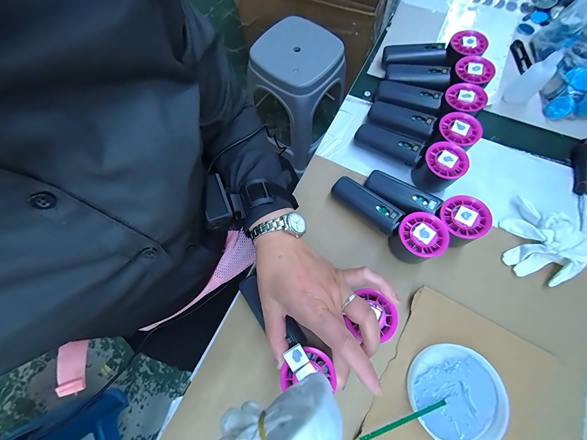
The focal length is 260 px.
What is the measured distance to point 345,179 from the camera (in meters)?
0.362

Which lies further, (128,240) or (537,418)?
(537,418)

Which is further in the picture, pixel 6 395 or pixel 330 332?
pixel 6 395

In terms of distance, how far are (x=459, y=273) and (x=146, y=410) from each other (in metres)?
1.124

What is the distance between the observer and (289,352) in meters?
0.263

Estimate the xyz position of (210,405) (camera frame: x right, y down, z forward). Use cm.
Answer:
(-9.7, 21.7, 29.9)

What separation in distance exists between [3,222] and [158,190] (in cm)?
8.1

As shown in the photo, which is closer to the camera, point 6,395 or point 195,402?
point 195,402

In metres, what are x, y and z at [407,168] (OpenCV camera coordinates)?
(0.168, -0.076, 0.376)

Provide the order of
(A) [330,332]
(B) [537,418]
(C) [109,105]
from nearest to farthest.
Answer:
1. (C) [109,105]
2. (A) [330,332]
3. (B) [537,418]

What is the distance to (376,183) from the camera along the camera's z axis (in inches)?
14.18

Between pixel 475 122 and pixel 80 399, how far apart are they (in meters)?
1.399

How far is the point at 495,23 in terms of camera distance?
0.528 metres

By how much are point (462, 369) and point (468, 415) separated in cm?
4.6

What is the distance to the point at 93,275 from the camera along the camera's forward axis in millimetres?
180

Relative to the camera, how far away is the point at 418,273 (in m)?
0.338

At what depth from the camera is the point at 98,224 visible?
0.174 meters

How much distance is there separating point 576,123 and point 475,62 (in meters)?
0.199

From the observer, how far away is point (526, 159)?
405 mm

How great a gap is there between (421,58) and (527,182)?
10.31 inches

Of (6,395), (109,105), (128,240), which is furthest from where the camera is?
(6,395)

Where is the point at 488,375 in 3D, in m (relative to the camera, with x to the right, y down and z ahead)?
(0.221, 0.177, 0.290)

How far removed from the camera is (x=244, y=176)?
1.003ft
